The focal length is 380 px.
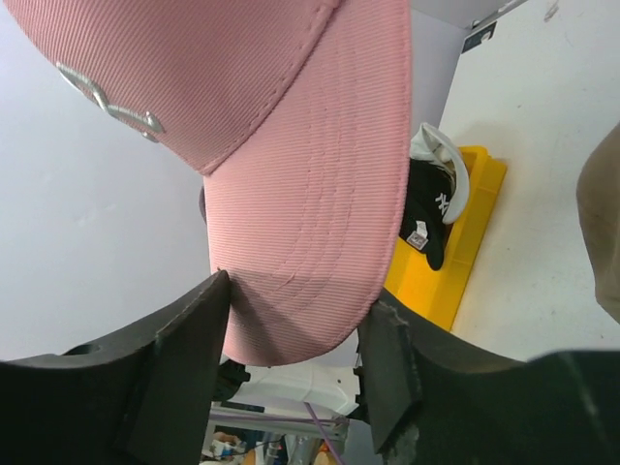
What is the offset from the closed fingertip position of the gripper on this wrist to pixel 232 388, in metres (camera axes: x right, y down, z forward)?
(-0.105, 0.199, 0.392)

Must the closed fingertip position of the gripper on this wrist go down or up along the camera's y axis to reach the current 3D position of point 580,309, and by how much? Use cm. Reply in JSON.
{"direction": "down", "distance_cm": 6.6}

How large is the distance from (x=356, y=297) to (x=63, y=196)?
89.4 cm

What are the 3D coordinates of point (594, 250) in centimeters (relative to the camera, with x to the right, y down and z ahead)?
(16.2, 0.7, 21.4)

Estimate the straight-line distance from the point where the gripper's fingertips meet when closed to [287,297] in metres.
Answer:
0.020

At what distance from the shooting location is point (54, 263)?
836 mm

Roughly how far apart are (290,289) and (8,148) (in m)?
0.921

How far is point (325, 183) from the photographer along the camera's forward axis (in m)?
0.116

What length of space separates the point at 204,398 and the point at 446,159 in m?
0.668

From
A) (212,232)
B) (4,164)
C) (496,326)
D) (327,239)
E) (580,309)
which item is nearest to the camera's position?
(327,239)

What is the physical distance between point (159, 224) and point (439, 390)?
881mm

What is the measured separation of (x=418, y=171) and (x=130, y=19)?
0.635 metres

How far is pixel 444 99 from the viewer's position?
91.5cm

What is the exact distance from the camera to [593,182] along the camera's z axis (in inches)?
8.02

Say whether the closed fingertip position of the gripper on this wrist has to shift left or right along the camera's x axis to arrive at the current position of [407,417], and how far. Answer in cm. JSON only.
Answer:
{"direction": "right", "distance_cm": 2.6}

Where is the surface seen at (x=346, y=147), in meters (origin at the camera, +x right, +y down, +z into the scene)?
(0.010, -0.026, 0.110)

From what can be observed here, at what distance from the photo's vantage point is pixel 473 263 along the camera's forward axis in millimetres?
639

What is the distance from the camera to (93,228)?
83.7 cm

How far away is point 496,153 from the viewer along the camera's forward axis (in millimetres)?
654

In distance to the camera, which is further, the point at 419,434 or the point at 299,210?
the point at 299,210

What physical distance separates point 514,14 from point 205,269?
821mm

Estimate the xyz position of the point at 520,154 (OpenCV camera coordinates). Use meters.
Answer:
(0.333, -0.133, 0.596)

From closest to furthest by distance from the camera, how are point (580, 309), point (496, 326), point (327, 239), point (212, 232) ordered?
point (327, 239), point (212, 232), point (580, 309), point (496, 326)

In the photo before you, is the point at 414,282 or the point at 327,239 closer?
the point at 327,239

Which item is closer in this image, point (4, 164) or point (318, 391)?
point (318, 391)

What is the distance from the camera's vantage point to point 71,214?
2.702 ft

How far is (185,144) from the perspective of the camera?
13.5cm
